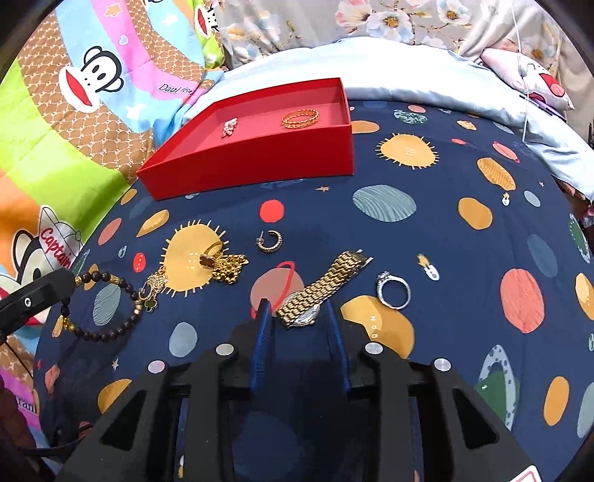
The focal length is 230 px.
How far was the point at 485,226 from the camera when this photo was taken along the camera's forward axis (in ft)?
0.45

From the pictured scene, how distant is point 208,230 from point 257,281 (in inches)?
2.72

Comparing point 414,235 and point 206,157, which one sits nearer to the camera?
point 414,235

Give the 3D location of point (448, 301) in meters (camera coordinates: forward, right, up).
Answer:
(0.113, 0.089, -0.031)

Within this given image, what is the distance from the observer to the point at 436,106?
0.29 meters

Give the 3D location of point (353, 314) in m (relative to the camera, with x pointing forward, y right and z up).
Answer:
(0.123, 0.031, -0.036)

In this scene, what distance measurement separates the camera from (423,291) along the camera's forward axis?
12.1 centimetres

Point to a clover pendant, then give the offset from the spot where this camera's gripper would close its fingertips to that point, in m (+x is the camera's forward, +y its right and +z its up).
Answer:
[154,289], offset (0.033, -0.120, 0.003)

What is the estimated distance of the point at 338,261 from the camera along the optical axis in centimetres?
14.4

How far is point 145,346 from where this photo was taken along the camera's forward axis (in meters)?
0.13

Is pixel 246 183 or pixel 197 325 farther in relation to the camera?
pixel 246 183

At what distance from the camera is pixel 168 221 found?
215mm

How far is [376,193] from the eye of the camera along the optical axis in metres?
0.17

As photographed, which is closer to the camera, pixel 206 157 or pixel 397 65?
pixel 206 157

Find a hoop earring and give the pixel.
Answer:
(270, 241)

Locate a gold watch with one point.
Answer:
(319,293)

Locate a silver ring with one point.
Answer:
[394,291]

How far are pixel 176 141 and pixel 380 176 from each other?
10.97 inches

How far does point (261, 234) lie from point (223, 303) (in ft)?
0.19

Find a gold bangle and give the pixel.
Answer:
[300,118]

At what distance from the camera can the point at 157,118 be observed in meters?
0.36

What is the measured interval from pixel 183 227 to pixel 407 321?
189 millimetres

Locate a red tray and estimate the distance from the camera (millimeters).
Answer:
(260,163), 195 millimeters
